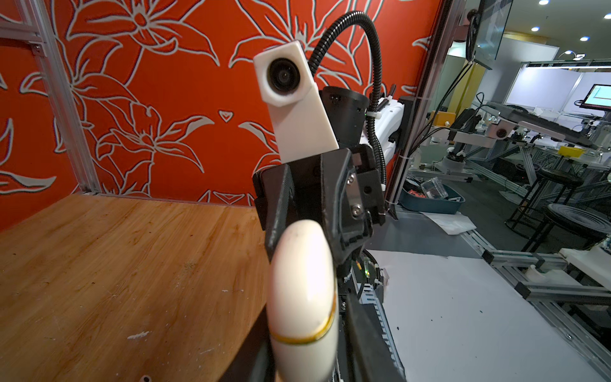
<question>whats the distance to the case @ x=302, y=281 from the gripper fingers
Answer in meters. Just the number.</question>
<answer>0.030</answer>
